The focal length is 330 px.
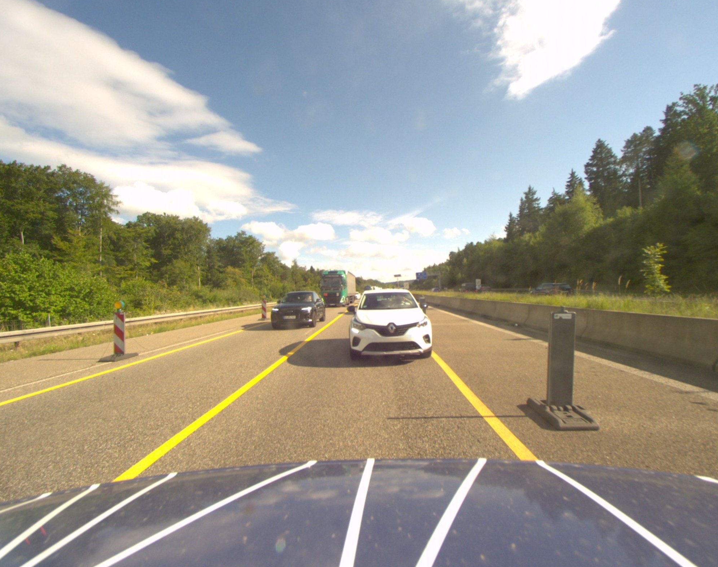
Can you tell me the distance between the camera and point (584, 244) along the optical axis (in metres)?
44.2

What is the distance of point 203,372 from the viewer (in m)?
7.40

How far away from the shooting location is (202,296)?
3833cm

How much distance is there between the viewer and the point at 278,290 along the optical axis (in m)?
63.5

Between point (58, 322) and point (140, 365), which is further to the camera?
point (58, 322)

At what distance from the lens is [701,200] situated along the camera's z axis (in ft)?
97.6

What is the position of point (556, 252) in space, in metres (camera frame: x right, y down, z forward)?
(28.90, -4.53, 46.95)

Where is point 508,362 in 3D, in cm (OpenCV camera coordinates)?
(326, 171, 693)

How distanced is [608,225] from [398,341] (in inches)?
1845

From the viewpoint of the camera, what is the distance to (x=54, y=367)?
856cm

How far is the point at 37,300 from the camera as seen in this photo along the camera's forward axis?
675 inches

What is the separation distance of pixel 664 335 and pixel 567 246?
48041mm

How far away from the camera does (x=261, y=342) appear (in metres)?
11.7

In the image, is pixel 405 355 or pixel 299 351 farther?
pixel 299 351

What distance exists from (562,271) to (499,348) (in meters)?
45.2

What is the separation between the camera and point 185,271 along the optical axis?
78.1m

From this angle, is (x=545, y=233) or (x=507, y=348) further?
(x=545, y=233)

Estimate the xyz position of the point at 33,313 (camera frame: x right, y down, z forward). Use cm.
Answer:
(-1664, 160, 1760)

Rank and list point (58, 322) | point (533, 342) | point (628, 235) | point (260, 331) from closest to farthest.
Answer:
point (533, 342)
point (260, 331)
point (58, 322)
point (628, 235)

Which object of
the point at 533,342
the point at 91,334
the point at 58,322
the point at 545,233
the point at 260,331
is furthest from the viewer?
the point at 545,233

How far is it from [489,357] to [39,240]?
240 feet

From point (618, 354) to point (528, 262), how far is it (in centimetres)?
5613

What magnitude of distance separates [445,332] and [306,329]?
6355 millimetres
